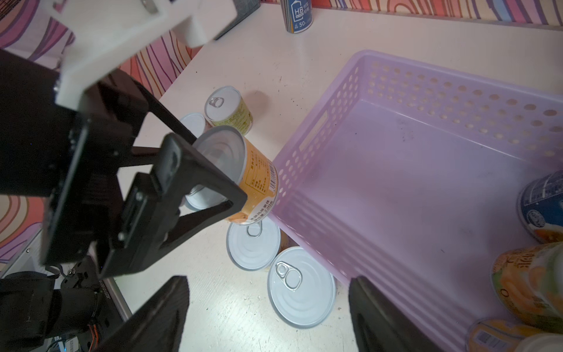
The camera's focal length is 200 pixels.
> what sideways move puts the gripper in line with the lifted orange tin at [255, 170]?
Roughly 1.5 cm to the left for the lifted orange tin at [255, 170].
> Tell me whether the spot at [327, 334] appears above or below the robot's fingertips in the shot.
The spot at [327, 334] appears below the robot's fingertips in the shot.
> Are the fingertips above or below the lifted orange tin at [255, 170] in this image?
The fingertips appear below the lifted orange tin at [255, 170] in the image.
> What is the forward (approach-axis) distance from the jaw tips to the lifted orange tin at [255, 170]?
8.8 cm forward.
